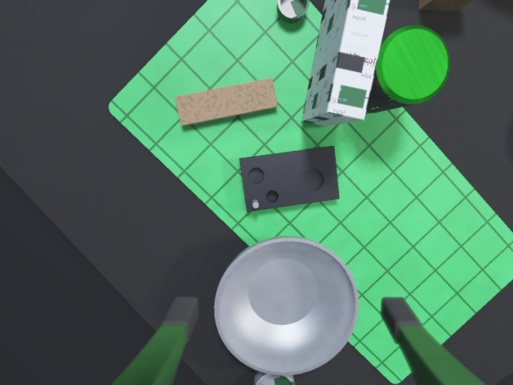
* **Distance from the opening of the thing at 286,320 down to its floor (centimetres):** 5
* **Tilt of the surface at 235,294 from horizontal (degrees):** 37
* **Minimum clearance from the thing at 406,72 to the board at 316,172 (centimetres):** 5
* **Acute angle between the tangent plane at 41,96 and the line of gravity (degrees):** 90
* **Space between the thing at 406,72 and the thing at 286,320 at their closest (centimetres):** 16
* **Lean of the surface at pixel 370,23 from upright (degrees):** 90
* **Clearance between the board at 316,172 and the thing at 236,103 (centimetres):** 5
